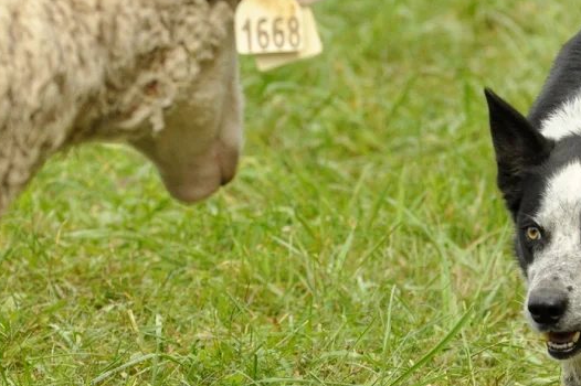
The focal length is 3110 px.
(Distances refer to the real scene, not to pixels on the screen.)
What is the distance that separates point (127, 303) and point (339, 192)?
1.80 metres

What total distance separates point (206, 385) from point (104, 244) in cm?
193

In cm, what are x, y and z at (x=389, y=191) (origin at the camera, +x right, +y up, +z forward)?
(38, 1, 1195)

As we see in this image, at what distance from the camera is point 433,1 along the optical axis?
15173 mm

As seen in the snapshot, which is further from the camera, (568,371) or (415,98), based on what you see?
(415,98)

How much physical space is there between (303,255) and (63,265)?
0.84m

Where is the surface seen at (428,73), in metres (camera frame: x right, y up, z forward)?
(0.63, 0.55, 14.19)

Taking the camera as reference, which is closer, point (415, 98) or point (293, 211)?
point (293, 211)

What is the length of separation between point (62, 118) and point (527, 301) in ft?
6.95

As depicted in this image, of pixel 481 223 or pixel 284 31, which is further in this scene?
pixel 481 223

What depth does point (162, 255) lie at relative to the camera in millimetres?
11055

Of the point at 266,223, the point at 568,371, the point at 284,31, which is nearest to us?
the point at 284,31

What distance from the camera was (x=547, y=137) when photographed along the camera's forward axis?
28.7 feet

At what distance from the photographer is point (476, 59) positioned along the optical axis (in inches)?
570

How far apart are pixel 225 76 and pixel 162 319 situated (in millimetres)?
3208

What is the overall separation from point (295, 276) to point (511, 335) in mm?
893

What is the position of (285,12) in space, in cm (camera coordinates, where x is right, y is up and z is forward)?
(-1, 39, 668)

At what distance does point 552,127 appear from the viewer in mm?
8850

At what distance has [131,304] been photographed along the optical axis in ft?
34.7

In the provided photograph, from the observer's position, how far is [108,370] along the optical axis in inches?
378

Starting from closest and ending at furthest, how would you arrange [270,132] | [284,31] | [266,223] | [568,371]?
[284,31] < [568,371] < [266,223] < [270,132]

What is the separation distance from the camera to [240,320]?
34.0ft

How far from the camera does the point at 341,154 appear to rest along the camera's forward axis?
42.6 feet
